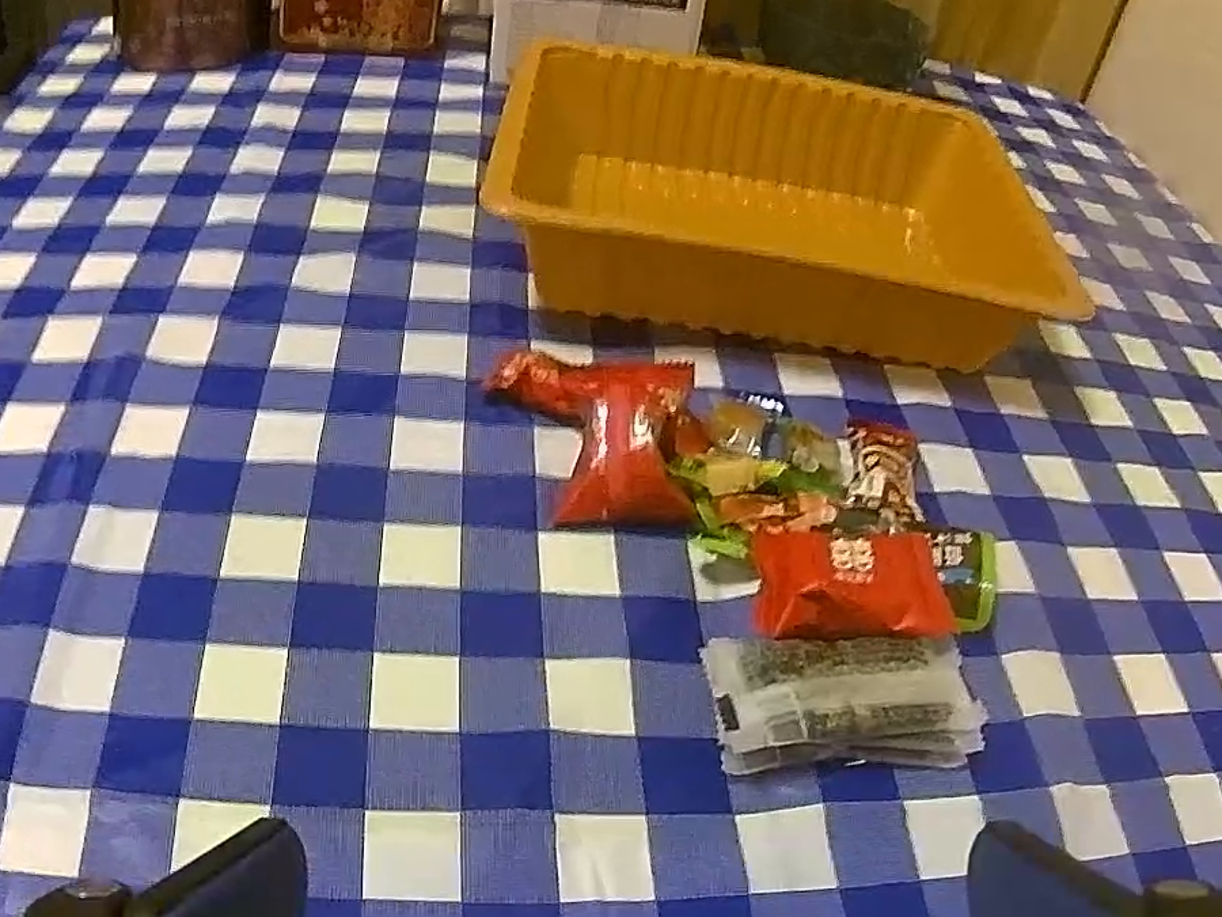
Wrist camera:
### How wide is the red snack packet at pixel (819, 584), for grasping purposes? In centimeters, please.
3.5 cm

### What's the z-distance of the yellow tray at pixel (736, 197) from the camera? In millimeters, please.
547 mm

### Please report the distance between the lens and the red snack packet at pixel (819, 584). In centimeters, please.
32.8 cm

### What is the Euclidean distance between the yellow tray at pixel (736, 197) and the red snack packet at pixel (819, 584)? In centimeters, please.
31.1 cm

